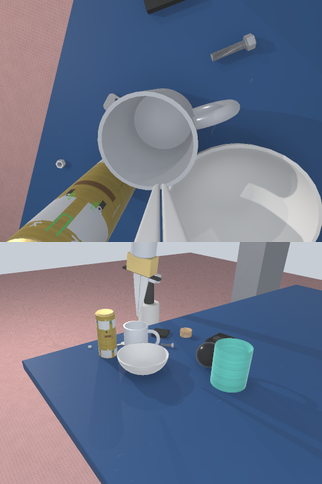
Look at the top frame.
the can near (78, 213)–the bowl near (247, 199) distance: 17.5 centimeters
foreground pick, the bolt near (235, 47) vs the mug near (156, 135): The bolt
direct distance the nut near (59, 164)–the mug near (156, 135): 13.5 centimeters
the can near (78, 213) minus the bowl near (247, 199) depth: -8.4 centimeters
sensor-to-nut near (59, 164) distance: 23.9 centimeters
